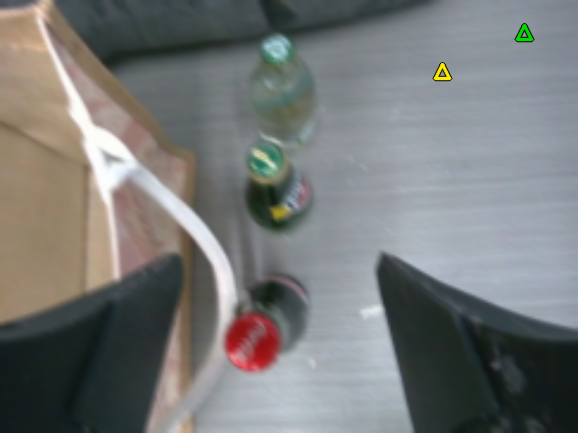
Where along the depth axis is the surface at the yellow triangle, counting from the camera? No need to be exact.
434 millimetres

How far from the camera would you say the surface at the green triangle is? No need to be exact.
435 millimetres

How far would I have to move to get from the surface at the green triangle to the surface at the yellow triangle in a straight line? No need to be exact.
113 millimetres

